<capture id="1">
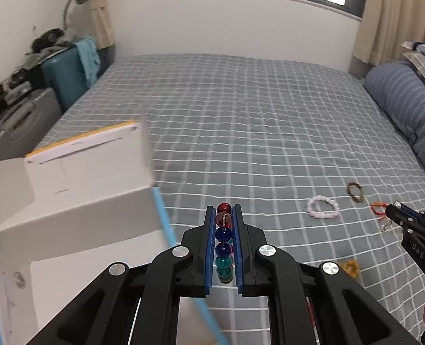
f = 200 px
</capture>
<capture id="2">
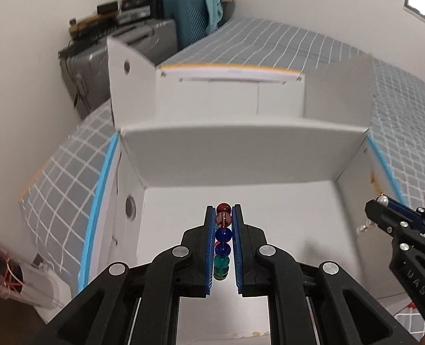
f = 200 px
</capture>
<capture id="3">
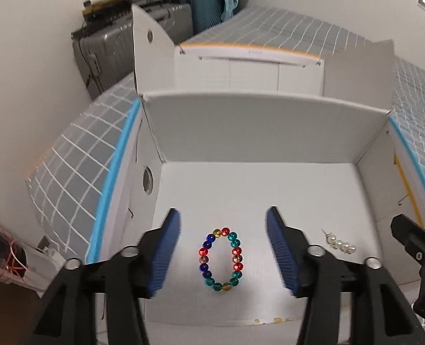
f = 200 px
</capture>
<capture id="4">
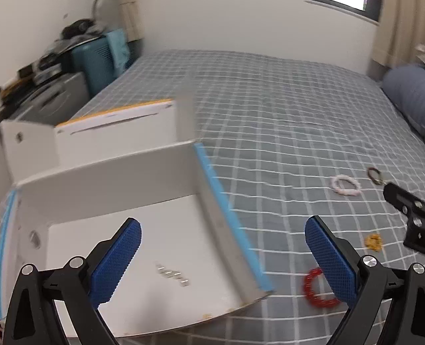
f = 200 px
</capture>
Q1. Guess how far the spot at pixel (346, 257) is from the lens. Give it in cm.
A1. Depth: 6.8 cm.

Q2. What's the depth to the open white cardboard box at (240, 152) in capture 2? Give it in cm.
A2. Roughly 25.7 cm from the viewpoint.

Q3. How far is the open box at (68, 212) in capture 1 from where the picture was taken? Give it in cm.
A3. About 24.0 cm.

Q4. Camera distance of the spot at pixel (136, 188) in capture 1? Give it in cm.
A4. I'd estimate 27.2 cm.

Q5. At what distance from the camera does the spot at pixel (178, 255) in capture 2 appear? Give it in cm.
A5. Maybe 7.3 cm.

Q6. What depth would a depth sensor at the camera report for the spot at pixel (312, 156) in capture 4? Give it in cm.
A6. Close to 47.5 cm.

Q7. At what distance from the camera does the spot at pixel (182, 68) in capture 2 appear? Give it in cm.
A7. It's 40.3 cm away.

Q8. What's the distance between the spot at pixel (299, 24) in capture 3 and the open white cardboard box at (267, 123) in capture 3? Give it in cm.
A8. About 91.4 cm, straight-line.

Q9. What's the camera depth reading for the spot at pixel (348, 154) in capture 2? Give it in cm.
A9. Maybe 26.0 cm.

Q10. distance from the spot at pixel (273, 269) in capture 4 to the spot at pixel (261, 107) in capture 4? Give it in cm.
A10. roughly 55.0 cm

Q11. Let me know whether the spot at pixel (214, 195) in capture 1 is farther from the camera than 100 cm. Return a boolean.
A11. False

